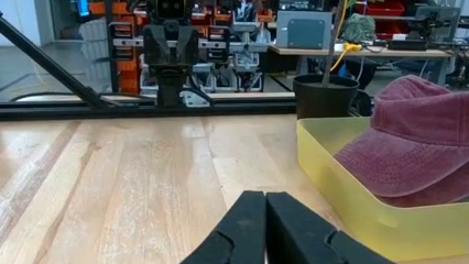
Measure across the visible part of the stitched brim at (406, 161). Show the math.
Physical size: about 6.2 cm
Edges: (401, 196), (410, 141)
Size in pixels = sqrt((410 - 401)^2 + (196 - 141)^2) = 56 px
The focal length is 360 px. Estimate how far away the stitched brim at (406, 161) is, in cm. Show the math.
Depth = focal length * physical size / size in pixels = 360 * 6.2 / 56 = 39.9 cm
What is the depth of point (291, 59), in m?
2.85
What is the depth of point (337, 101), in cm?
61.5
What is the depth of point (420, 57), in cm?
252.2
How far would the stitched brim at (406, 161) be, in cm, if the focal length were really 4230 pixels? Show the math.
Depth = focal length * physical size / size in pixels = 4230 * 6.2 / 56 = 468.3 cm
